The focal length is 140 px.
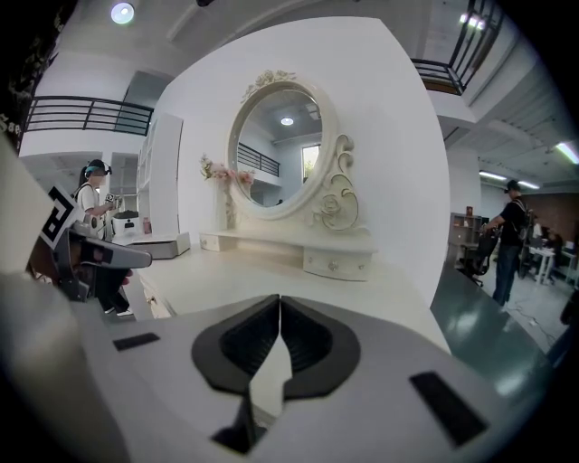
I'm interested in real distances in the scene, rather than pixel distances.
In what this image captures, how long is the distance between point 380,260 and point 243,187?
640 mm

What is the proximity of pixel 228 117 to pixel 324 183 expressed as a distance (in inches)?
25.24

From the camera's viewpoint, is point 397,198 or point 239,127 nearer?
point 397,198

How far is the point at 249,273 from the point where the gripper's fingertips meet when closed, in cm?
28.5

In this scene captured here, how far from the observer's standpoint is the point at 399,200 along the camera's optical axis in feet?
1.075

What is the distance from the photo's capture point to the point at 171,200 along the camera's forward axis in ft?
3.200

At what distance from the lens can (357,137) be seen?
0.342 meters

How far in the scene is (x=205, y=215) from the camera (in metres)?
0.767

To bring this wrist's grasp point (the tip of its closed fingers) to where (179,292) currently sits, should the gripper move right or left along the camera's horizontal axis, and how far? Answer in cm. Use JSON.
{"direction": "left", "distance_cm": 23.1}

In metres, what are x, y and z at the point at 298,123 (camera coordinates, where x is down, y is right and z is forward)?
(-0.432, 0.056, 0.459)

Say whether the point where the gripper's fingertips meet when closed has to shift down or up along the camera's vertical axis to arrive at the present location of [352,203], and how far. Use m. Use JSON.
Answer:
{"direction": "up", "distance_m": 0.140}

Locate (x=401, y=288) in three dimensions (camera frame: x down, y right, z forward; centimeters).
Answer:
(13.5, 27.5, 24.9)

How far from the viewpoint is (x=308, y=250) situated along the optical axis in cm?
35.8

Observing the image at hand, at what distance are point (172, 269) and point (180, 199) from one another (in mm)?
909

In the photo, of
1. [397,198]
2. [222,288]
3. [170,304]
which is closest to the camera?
[170,304]

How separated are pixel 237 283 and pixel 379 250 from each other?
0.417 m

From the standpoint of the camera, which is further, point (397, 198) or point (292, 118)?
point (292, 118)

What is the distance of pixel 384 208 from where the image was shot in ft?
1.143

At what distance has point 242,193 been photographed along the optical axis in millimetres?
601

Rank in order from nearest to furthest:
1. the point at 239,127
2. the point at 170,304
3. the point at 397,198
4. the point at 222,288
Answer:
1. the point at 170,304
2. the point at 222,288
3. the point at 397,198
4. the point at 239,127

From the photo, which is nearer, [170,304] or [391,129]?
[170,304]

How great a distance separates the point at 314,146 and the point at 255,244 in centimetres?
46.0

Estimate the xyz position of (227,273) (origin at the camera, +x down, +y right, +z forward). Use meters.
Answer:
(0.120, -0.162, 0.367)

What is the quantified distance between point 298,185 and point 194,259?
1.589 ft

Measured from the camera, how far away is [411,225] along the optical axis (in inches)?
12.69

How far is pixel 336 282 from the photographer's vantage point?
310 mm

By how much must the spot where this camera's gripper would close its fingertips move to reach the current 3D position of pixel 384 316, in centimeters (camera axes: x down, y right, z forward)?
(9.3, 18.1, 7.6)
